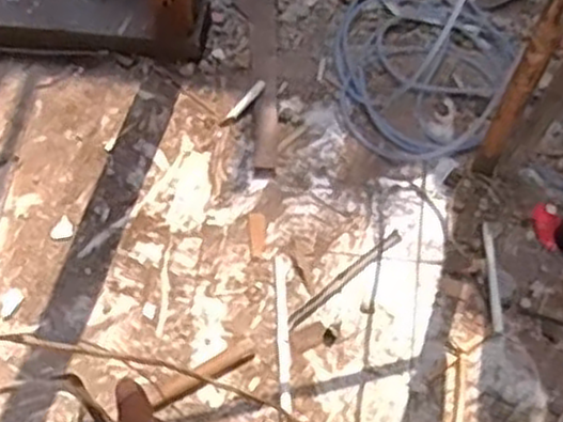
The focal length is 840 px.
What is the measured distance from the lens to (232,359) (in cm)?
142.0

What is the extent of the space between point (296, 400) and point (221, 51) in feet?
2.375

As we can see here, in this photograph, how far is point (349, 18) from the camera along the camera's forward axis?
1.719 m

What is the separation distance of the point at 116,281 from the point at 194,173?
0.258m

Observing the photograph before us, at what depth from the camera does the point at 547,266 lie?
1.484 m

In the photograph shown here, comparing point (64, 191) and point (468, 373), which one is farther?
point (64, 191)

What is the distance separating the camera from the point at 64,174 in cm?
157.3

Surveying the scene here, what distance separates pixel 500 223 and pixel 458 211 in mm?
75

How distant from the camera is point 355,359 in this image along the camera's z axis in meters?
1.423

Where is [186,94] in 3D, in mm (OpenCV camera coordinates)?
(-188, -229, 1649)

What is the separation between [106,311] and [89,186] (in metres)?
0.257

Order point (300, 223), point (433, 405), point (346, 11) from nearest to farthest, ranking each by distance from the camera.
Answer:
point (433, 405) < point (300, 223) < point (346, 11)

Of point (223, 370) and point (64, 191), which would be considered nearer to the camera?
point (223, 370)

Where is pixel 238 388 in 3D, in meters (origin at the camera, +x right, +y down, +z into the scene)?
(-0.072, 0.300, 1.397)

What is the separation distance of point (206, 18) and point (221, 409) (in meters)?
0.772

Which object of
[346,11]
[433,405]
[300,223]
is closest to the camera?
[433,405]

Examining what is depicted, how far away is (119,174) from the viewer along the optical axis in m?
1.571

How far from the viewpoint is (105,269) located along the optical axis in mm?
1487

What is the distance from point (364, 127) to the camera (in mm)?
1609

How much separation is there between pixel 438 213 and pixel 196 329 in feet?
1.578

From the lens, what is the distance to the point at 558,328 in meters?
1.437

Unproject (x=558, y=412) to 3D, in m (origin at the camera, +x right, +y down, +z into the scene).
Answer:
(0.447, 0.328, 1.383)

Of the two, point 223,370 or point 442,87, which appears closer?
point 223,370
